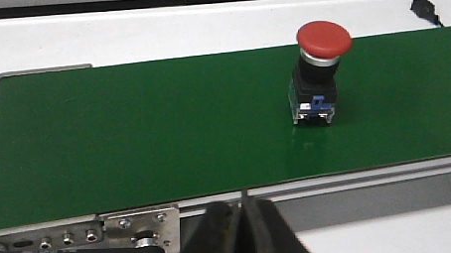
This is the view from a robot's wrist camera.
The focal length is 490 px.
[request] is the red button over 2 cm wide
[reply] Yep.
